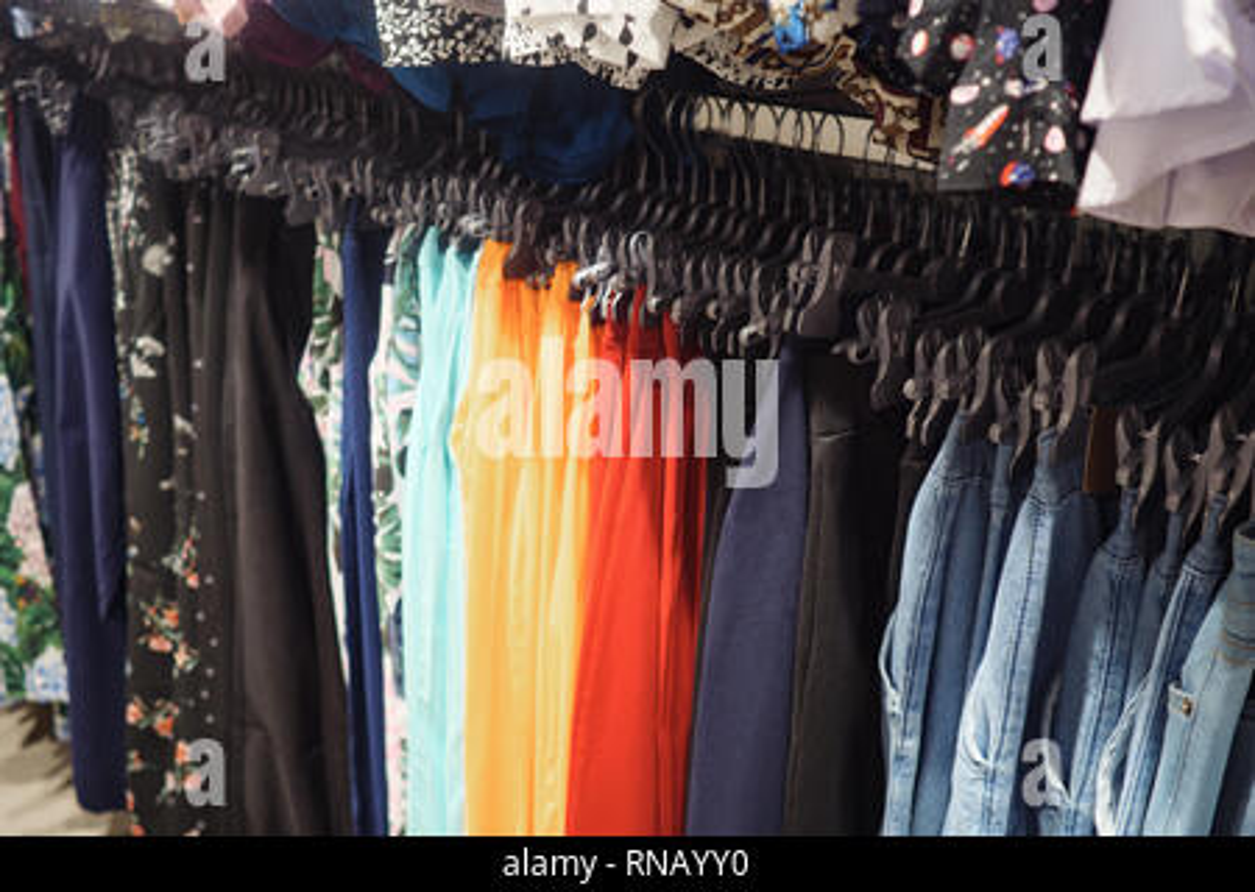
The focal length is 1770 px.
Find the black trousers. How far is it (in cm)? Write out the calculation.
Location: (227, 517)
Edge pixels: (199, 188), (249, 829)
Size in pixels = √((249 - 199)² + (829 - 188)²) = 643 px
True size ≈ 78.2 cm
Distance from the camera = focal length · true size / size in pixels = 1770 · 78.2 / 643 = 215.3 cm
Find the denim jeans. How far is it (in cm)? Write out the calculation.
Location: (932, 636)
Edge pixels: (904, 832), (960, 413)
Size in pixels = √((960 - 904)² + (832 - 413)²) = 423 px
True size ≈ 36.6 cm
Distance from the camera = focal length · true size / size in pixels = 1770 · 36.6 / 423 = 153.1 cm
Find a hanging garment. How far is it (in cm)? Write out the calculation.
Location: (85, 455)
Edge pixels: (73, 110), (101, 806)
Size in pixels = √((101 - 73)² + (806 - 110)²) = 697 px
True size ≈ 93.3 cm
Distance from the camera = focal length · true size / size in pixels = 1770 · 93.3 / 697 = 236.9 cm
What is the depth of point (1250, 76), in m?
1.236
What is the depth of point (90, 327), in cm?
228.6
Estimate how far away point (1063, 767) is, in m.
1.502
